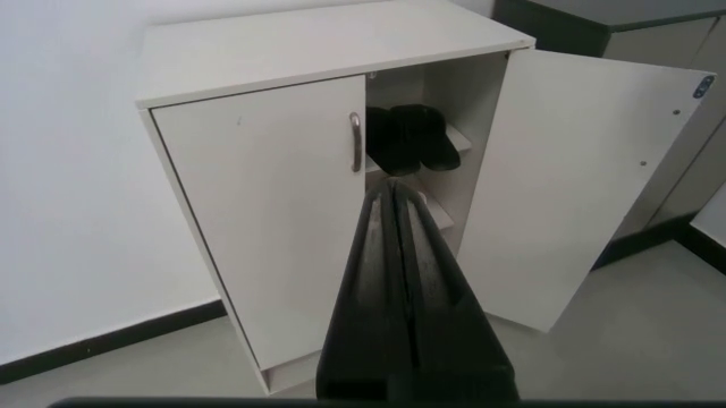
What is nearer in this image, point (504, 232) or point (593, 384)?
point (504, 232)

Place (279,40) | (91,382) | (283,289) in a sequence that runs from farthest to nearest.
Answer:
(91,382) → (283,289) → (279,40)

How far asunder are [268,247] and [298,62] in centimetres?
26.9

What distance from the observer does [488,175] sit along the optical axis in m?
0.67

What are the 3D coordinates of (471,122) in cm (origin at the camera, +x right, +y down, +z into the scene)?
(20.2, -16.0, 68.7)

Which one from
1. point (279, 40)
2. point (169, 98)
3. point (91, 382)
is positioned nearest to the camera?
point (169, 98)

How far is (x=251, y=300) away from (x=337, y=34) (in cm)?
43.8

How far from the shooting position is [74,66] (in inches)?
22.77

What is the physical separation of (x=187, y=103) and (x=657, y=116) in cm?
60.7

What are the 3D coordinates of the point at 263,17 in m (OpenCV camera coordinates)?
(-0.157, -0.307, 0.591)

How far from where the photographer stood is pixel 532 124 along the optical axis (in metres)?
0.58

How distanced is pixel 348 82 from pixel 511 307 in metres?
0.68

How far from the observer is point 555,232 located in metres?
0.69

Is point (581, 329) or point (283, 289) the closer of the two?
point (283, 289)

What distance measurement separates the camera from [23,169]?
0.64 meters

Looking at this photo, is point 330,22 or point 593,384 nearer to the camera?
point 330,22

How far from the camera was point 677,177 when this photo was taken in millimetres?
1030

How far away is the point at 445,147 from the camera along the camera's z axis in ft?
2.20

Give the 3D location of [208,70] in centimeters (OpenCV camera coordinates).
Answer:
(-17.4, -15.7, 42.0)

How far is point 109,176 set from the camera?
70.0cm

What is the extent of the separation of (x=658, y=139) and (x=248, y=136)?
0.57 meters

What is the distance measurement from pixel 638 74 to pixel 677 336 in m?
1.01

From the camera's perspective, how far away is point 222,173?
453 mm
